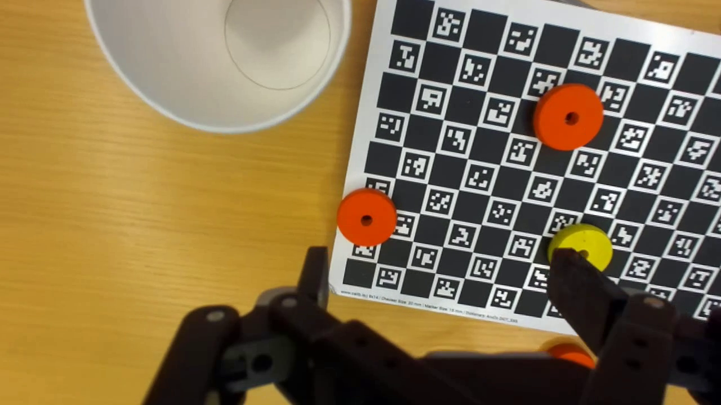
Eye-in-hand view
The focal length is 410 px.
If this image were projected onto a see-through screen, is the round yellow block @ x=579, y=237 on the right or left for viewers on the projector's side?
right
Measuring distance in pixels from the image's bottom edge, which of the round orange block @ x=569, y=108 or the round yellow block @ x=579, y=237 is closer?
the round yellow block
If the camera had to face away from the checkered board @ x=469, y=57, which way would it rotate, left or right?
left
